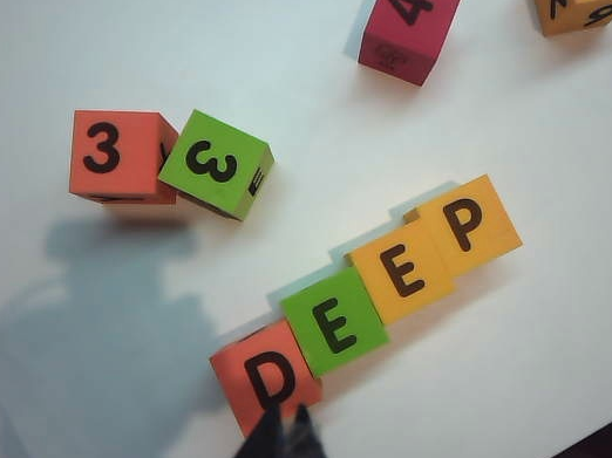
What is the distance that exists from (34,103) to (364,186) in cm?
23.8

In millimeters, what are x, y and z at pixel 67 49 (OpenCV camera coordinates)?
(-169, -128, 388)

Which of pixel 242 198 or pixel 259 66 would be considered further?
pixel 259 66

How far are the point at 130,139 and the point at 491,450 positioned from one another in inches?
12.22

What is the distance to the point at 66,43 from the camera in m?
0.388

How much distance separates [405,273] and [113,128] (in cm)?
19.8

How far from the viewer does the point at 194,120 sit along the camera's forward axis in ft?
1.083

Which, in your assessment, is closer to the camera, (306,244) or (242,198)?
(242,198)

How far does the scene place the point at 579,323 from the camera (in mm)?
366

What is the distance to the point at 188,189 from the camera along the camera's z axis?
327mm

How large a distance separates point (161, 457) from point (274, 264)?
0.146 meters

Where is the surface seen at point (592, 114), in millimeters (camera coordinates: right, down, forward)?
(210, -84, 378)

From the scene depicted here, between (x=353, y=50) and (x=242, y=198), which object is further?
(x=353, y=50)

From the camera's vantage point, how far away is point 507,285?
1.210ft

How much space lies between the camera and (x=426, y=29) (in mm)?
333

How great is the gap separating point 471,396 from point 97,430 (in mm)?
251

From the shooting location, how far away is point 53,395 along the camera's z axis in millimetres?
368

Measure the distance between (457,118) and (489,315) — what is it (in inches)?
5.61

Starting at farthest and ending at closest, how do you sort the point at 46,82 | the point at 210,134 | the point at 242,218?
the point at 46,82 → the point at 242,218 → the point at 210,134

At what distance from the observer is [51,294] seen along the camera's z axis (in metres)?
0.374

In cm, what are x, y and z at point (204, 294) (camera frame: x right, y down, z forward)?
(-6.9, 4.5, 37.2)

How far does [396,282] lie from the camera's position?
1.053ft

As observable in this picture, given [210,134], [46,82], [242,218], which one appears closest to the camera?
[210,134]
